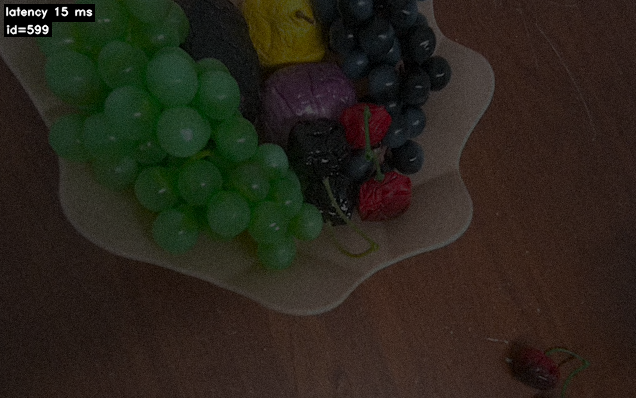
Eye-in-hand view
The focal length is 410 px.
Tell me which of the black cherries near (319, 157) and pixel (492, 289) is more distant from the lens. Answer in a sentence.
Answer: Pixel (492, 289) is more distant.
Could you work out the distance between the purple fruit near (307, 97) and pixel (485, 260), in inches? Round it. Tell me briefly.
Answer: About 7 inches, straight-line.
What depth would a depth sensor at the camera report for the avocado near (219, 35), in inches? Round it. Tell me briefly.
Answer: About 9 inches.
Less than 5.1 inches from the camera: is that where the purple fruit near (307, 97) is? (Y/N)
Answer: N.
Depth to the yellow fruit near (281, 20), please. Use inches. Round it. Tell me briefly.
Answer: Maybe 9 inches.
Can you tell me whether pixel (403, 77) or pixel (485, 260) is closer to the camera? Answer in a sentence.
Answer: That's pixel (403, 77).
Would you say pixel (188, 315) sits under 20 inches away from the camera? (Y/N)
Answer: Y.
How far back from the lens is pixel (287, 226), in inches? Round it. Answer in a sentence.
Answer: The depth is 8 inches.
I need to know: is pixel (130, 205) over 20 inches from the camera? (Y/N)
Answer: N.
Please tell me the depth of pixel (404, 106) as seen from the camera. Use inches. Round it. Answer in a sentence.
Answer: I'd estimate 10 inches.
